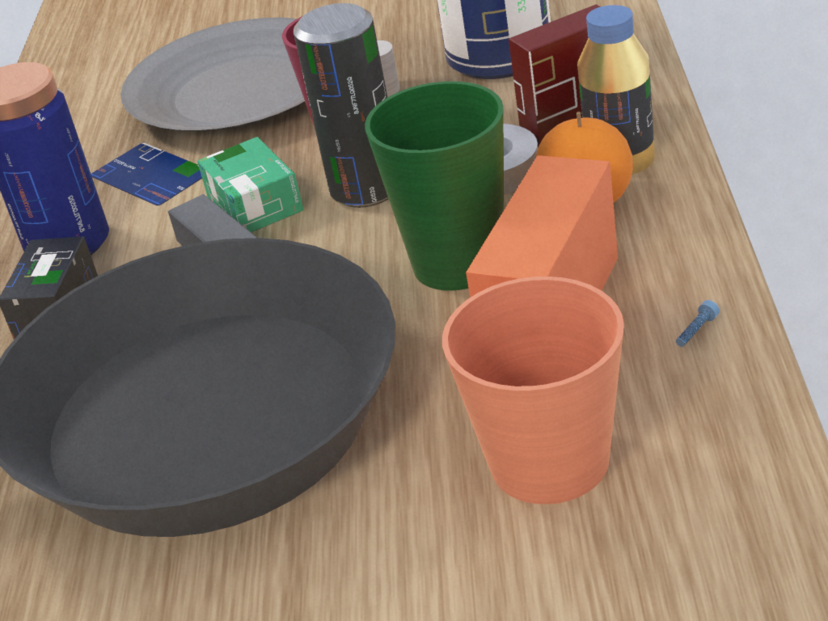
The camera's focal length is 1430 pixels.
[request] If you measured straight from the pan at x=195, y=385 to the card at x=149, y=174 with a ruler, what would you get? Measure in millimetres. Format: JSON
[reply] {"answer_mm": 273}
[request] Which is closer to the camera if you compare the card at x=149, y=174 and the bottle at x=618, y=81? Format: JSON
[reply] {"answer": "bottle"}
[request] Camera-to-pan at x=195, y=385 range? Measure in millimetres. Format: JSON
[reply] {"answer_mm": 866}
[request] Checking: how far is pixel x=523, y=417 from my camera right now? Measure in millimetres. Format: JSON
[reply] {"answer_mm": 697}
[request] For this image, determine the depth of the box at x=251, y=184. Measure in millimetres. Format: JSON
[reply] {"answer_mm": 988}
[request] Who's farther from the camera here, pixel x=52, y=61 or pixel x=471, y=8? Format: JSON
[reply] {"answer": "pixel x=52, y=61"}
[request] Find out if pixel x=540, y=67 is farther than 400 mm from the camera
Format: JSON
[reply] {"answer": true}
